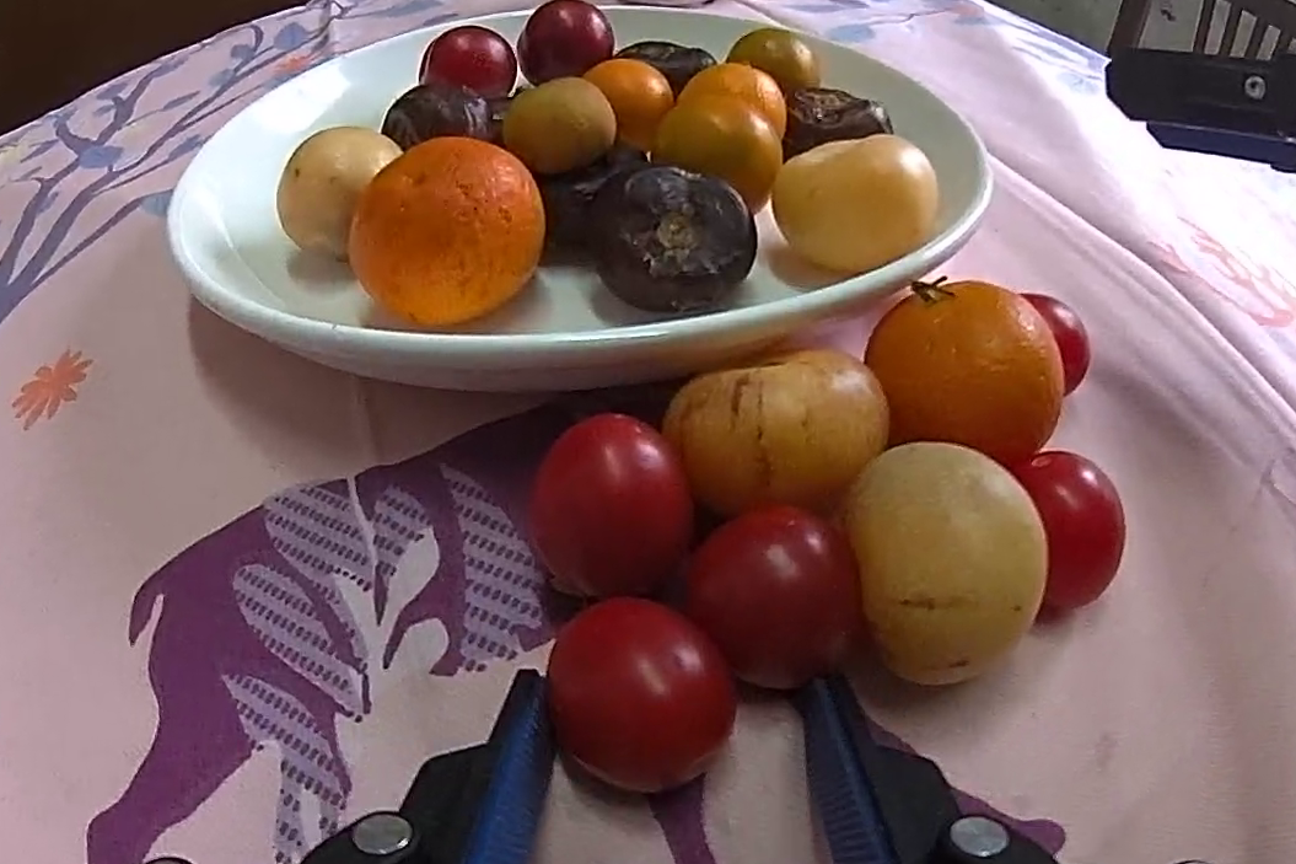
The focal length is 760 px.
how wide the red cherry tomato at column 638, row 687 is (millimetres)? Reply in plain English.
The real width of the red cherry tomato at column 638, row 687 is roughly 30 mm.
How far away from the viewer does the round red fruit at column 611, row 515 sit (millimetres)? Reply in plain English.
The estimated depth of the round red fruit at column 611, row 515 from the camera is 120 mm.
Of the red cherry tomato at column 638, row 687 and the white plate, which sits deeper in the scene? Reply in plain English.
Between the red cherry tomato at column 638, row 687 and the white plate, the greater distance from the camera belongs to the white plate.
